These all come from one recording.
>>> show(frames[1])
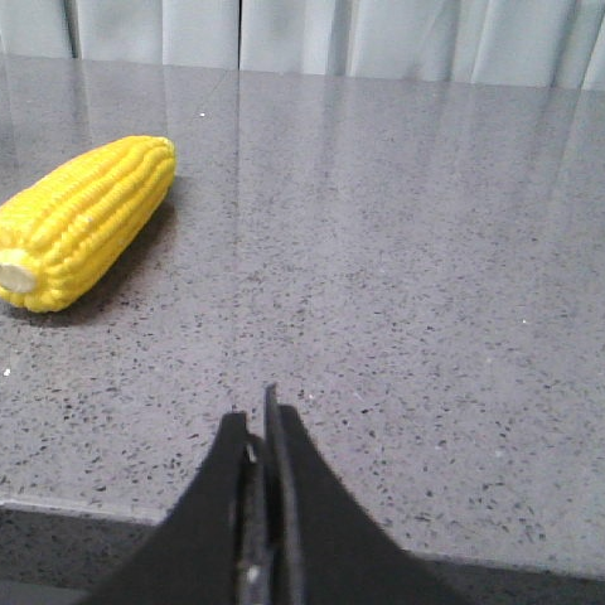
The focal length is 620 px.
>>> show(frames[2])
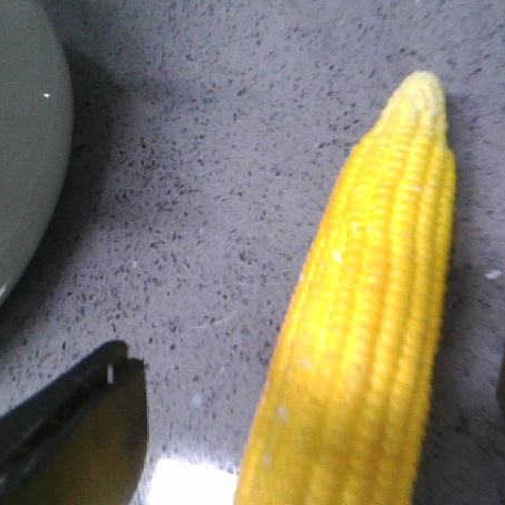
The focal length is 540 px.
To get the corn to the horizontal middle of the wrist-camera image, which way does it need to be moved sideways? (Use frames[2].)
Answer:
left
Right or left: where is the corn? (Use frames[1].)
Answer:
left
